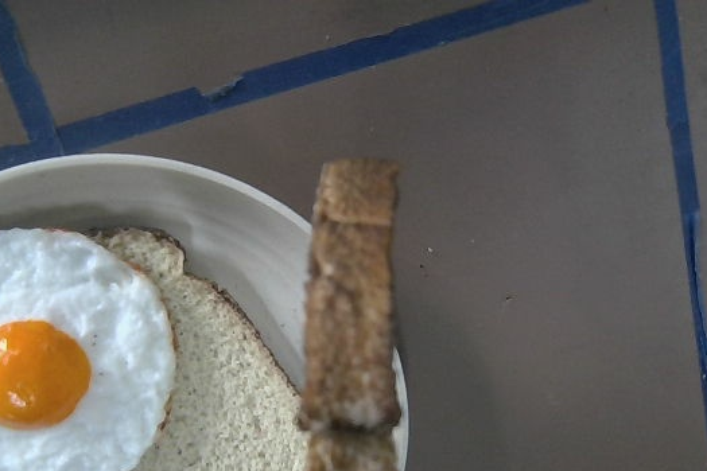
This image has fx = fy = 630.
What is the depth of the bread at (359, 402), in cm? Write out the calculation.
True span ≈ 1.7 cm
Opposite edges: (302, 402), (397, 402)
Span in the image = 397 - 302 = 95 px
Distance = focal length * true span / span in the image = 630 * 1.7 / 95 = 11.3 cm
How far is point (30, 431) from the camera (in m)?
0.199
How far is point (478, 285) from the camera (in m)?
0.258
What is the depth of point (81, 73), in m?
0.209
